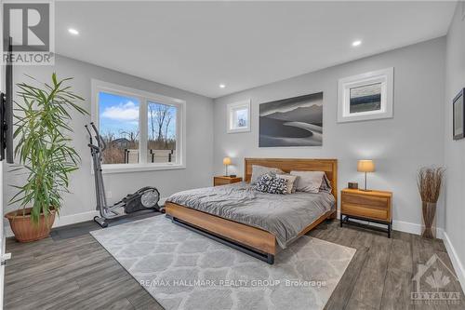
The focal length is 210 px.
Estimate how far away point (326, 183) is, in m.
3.789
